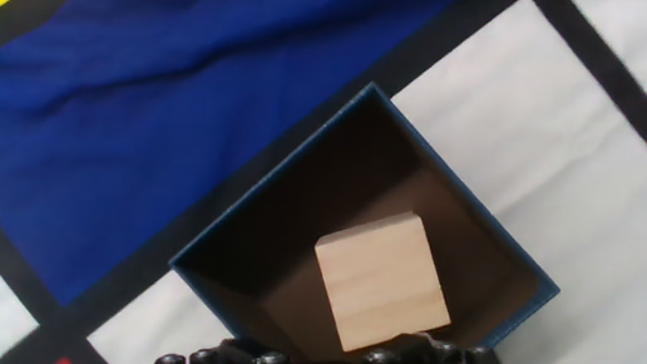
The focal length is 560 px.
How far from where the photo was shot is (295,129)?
368mm

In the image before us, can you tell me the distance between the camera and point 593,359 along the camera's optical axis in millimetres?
358

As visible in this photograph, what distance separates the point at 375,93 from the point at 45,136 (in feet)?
0.736

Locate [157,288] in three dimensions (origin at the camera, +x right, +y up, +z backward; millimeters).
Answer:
(-109, -70, -376)

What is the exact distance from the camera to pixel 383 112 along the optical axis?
35.7 cm

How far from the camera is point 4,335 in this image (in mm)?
383

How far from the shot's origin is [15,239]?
38.1 centimetres

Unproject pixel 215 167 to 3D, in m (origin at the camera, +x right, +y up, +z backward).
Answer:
(-0.071, 0.009, -0.372)

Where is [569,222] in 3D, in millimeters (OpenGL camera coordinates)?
(157, -26, -358)

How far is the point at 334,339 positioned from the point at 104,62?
234mm

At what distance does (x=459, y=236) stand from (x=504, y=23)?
0.453 ft

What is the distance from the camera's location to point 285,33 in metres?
0.365

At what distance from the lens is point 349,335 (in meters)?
0.310

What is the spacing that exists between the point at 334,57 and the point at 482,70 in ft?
0.311

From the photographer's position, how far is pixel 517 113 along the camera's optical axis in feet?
1.177

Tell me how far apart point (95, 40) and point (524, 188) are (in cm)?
29.2

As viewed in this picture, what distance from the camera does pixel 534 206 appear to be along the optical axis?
1.178 feet

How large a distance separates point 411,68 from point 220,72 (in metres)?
0.124
